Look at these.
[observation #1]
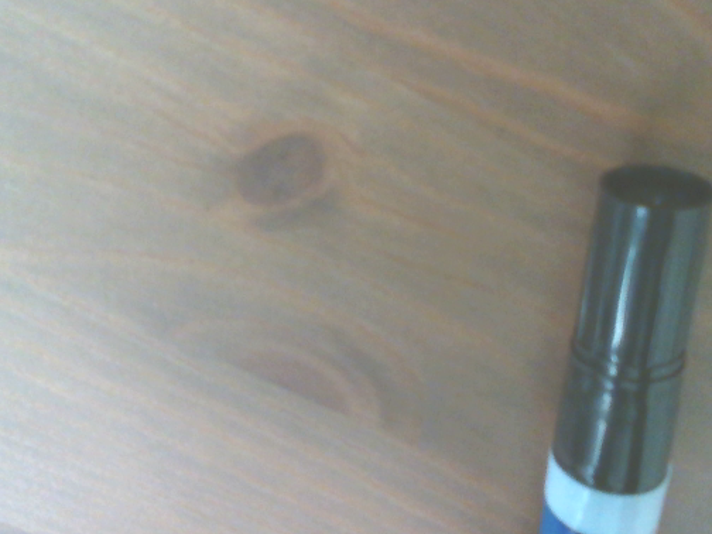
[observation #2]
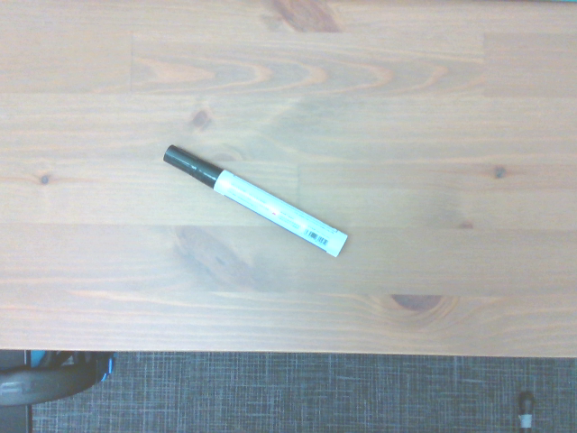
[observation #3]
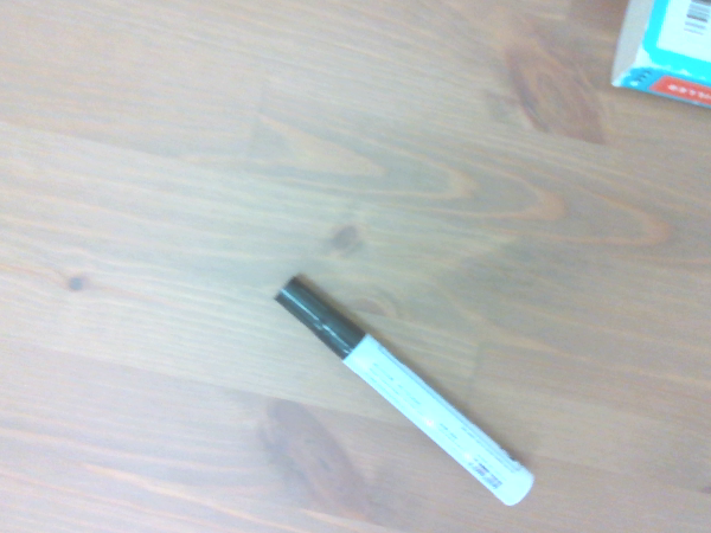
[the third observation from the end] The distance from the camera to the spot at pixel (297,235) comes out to 4.3 in.
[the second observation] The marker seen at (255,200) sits 13.9 in from the camera.
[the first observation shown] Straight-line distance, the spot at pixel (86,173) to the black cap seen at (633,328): 2.7 in.
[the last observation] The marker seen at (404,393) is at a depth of 11.3 in.
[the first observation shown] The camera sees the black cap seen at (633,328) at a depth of 3.9 in.
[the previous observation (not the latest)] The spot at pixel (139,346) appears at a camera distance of 14.4 in.
